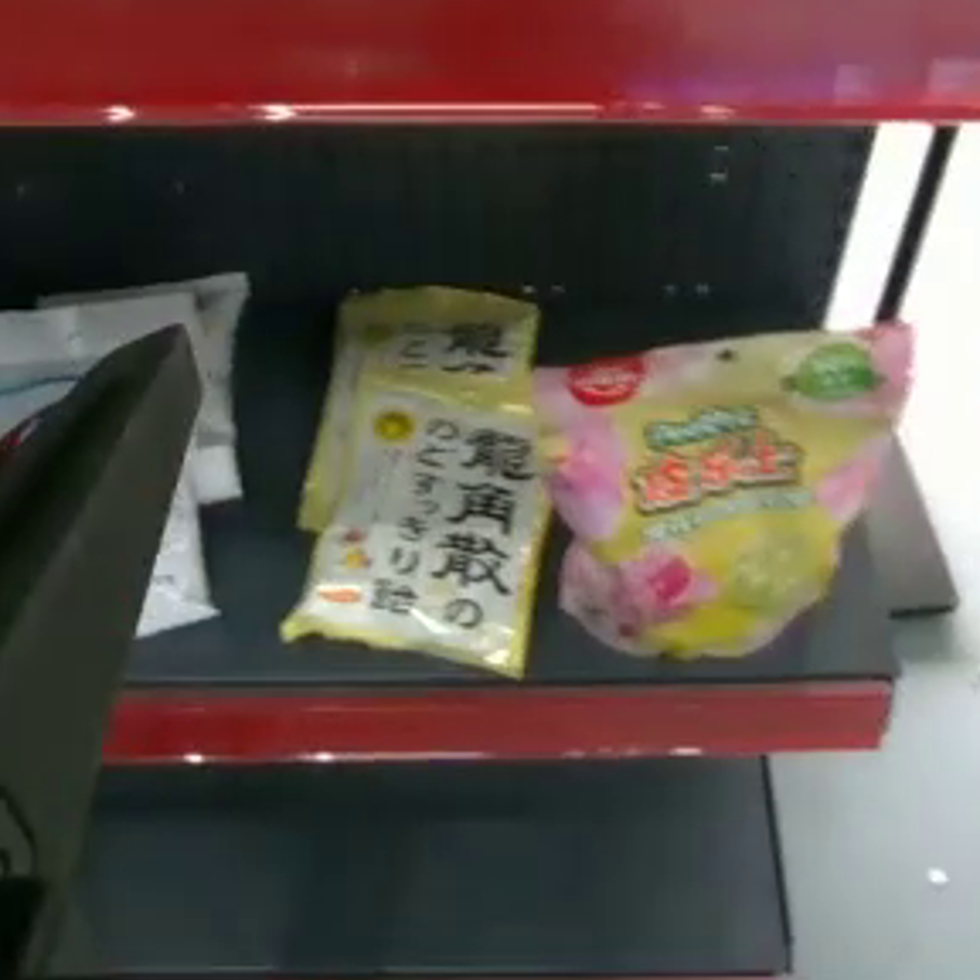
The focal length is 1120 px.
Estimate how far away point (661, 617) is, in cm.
58.5
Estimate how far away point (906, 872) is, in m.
1.04
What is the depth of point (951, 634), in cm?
120.0
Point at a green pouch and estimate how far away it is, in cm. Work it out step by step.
Location: (726, 491)
Endpoints: (558, 516), (876, 481)
Size in the image = sqrt((876 - 558)**2 + (516 - 481)**2) = 320 px
Real size ~ 15.7 cm
Distance from the camera = focal length * real size / size in the image = 1120 * 15.7 / 320 = 55.0 cm
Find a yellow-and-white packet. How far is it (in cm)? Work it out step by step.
Location: (437, 474)
Endpoints: (338, 510), (539, 544)
Size in the image = sqrt((539 - 338)**2 + (544 - 510)**2) = 204 px
Real size ~ 11.7 cm
Distance from the camera = focal length * real size / size in the image = 1120 * 11.7 / 204 = 64.2 cm
